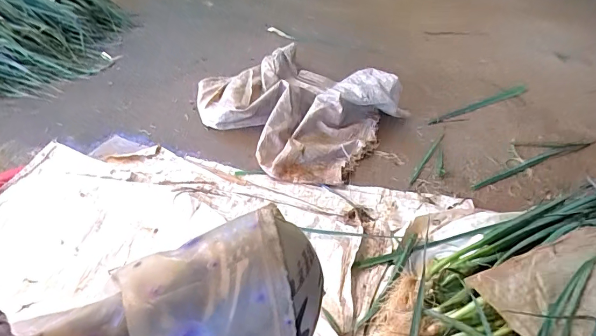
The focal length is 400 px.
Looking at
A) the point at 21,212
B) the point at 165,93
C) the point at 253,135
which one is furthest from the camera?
the point at 165,93

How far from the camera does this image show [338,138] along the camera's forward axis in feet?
3.423

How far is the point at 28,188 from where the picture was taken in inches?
37.24

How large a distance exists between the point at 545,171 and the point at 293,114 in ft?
2.098

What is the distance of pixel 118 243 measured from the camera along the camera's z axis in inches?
33.55

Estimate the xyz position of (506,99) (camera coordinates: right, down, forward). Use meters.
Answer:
(0.625, -0.204, 1.183)

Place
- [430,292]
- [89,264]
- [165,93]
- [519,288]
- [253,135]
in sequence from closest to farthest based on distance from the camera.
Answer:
[519,288]
[430,292]
[89,264]
[253,135]
[165,93]

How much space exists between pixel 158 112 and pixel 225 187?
1.335 ft

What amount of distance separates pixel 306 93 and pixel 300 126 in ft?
0.337

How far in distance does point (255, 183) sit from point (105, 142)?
46.5cm

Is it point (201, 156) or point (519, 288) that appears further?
point (201, 156)

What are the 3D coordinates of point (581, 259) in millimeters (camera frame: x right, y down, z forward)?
(428, 139, 597)

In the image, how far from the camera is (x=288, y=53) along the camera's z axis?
1.221 metres

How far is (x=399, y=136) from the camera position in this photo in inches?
42.63

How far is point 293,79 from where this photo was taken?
1.216 meters

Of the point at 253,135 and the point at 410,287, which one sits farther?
the point at 253,135

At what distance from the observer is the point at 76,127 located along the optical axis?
1.173 meters

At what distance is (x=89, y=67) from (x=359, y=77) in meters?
1.019

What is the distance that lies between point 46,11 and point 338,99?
122.9cm

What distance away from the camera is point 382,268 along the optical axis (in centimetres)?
77.6

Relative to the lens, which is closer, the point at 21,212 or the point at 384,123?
the point at 21,212

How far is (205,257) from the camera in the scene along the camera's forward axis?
0.309m

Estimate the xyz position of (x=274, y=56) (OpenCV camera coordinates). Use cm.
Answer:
(-7.6, -35.2, 125.3)
